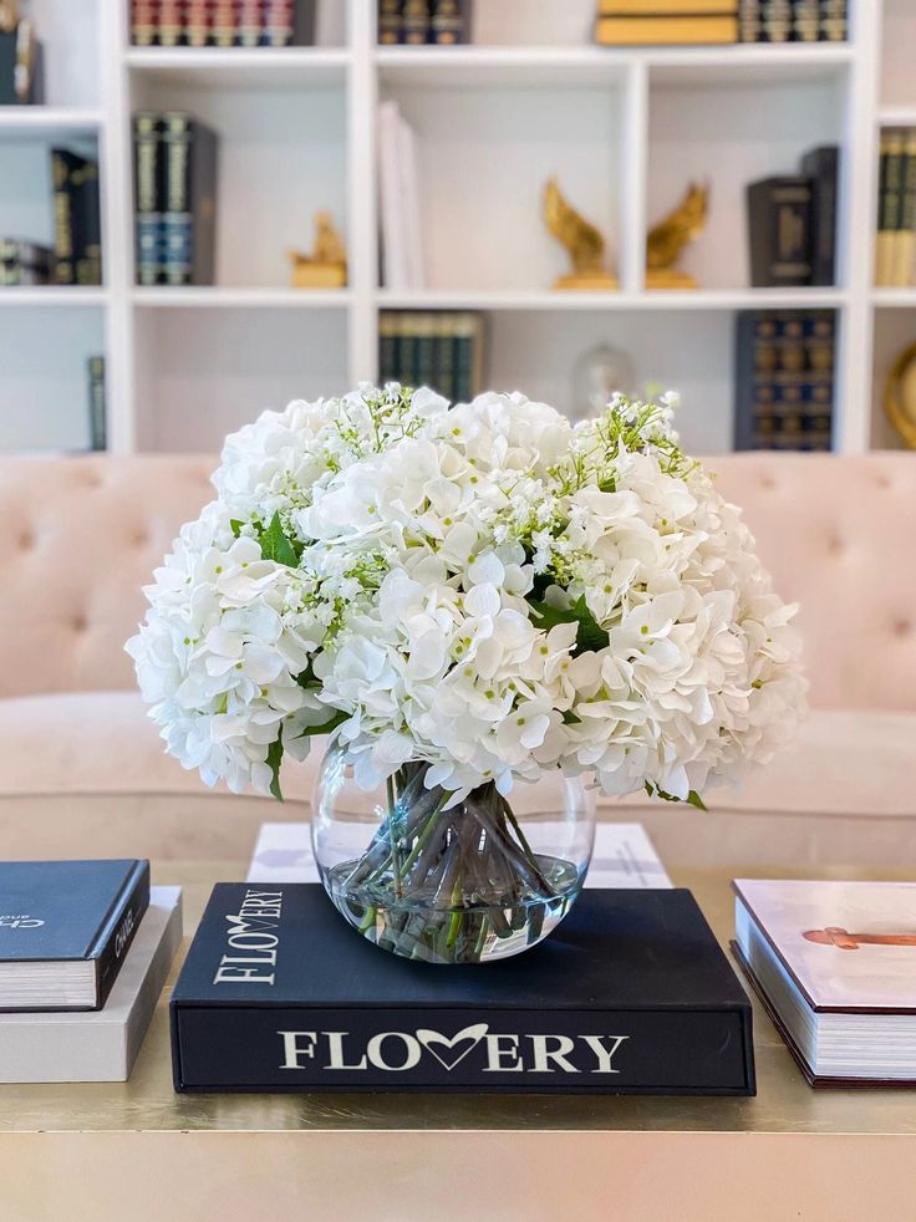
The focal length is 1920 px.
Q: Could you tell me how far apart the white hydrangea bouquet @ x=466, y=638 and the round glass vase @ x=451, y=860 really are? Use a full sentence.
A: A straight line from the white hydrangea bouquet @ x=466, y=638 to the round glass vase @ x=451, y=860 would be 19 centimeters long.
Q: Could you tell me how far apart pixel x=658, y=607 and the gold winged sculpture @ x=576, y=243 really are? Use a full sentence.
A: A straight line from pixel x=658, y=607 to the gold winged sculpture @ x=576, y=243 would be 213 centimeters long.
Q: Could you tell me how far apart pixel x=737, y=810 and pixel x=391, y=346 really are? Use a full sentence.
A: A straight line from pixel x=737, y=810 to pixel x=391, y=346 would be 136 centimeters long.
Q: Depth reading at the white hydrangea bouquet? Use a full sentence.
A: From the lens, the white hydrangea bouquet is about 109 centimeters away.
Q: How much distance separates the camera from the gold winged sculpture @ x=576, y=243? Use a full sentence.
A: The camera sees the gold winged sculpture @ x=576, y=243 at a depth of 315 centimeters.
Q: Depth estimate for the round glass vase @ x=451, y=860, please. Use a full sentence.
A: The camera sees the round glass vase @ x=451, y=860 at a depth of 122 centimeters.
